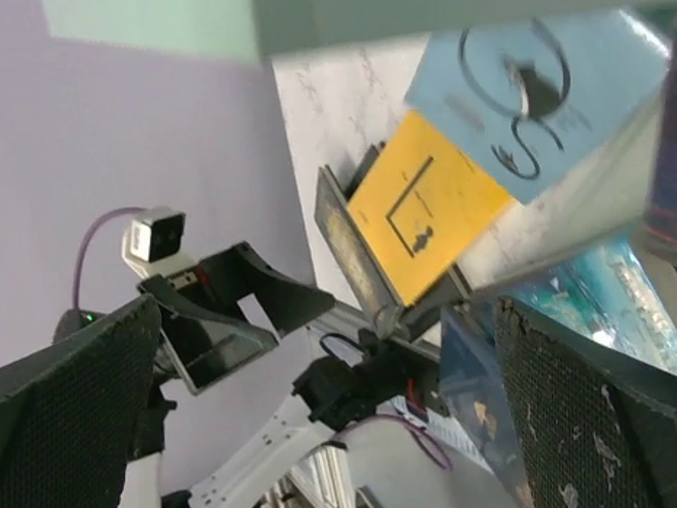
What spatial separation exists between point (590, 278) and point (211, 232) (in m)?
0.680

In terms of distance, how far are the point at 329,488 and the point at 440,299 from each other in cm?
74.1

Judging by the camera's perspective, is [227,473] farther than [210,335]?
Yes

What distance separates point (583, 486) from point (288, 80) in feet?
2.705

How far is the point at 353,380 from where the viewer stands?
73.8 centimetres

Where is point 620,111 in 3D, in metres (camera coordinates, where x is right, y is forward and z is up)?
(0.190, 0.378, 0.096)

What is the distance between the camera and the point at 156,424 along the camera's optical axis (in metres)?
0.552

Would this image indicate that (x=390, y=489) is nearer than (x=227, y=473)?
No

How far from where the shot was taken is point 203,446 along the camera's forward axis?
1.017 metres

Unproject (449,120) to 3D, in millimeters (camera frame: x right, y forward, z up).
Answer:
(96, 489, 116)

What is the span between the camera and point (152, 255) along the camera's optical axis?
1.627 ft

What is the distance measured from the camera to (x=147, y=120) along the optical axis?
0.882m

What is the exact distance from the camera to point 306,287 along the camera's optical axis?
51.3 cm

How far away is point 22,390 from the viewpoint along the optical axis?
8.7cm

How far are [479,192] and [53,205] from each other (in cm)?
62.8

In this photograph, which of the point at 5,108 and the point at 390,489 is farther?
the point at 390,489

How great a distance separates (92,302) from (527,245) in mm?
664

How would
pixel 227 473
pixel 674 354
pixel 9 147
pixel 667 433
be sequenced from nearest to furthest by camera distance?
pixel 667 433 → pixel 674 354 → pixel 227 473 → pixel 9 147

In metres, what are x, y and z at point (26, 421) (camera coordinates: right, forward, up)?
(-0.046, 0.084, -0.025)

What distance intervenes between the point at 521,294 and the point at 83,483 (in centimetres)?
44.5

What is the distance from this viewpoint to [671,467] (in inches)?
2.85

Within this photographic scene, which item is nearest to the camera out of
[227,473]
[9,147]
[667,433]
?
[667,433]

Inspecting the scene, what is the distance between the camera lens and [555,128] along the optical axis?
41.8 cm
